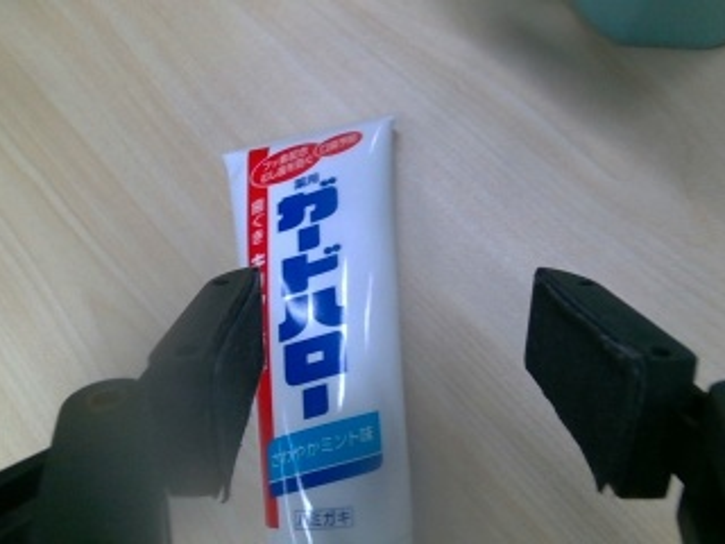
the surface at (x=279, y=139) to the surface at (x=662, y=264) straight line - 5.1 in
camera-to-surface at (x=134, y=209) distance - 7.3 in
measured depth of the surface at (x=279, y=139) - 6.7 in
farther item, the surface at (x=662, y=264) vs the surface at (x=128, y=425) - the surface at (x=662, y=264)
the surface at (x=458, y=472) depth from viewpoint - 6.0 in
